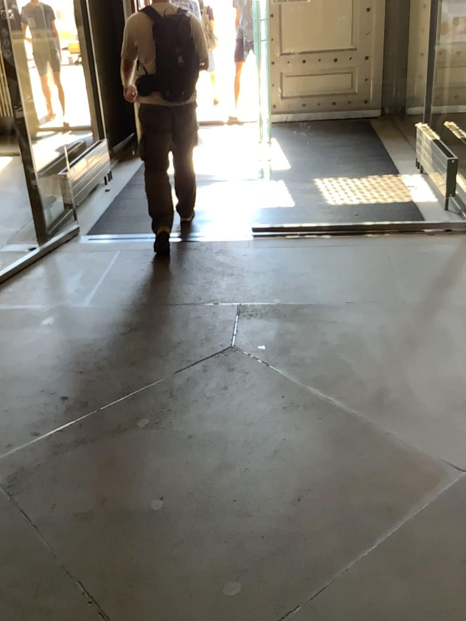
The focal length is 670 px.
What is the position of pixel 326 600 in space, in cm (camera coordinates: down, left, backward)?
(82, -26, -196)

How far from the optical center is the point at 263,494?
2.36m

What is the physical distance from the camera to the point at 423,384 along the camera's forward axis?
2883 mm

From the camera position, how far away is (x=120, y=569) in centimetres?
209

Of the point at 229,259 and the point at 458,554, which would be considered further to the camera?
the point at 229,259

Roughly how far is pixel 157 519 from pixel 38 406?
34.9 inches

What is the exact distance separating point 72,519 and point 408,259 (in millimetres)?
2627

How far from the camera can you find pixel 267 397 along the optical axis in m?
2.87

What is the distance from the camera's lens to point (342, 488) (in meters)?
2.36

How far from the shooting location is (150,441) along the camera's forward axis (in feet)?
8.69

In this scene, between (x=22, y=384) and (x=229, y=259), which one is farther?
(x=229, y=259)

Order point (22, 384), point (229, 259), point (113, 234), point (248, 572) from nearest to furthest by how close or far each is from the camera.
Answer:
point (248, 572) → point (22, 384) → point (229, 259) → point (113, 234)

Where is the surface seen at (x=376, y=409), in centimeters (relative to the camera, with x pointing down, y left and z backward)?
(40, -58, -275)

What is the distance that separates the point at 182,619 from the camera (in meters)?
1.93

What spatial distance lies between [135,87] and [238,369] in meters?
2.22

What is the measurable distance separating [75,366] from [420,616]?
1.87m

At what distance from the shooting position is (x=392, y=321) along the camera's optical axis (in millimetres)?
3392

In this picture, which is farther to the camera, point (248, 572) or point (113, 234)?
point (113, 234)

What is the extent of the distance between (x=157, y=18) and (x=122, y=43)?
1.24ft

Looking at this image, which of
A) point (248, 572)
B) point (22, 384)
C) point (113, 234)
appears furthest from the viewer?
point (113, 234)

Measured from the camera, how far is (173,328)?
346cm

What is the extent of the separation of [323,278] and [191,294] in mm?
769

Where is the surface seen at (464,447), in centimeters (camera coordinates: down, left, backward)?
(50, -84, -251)
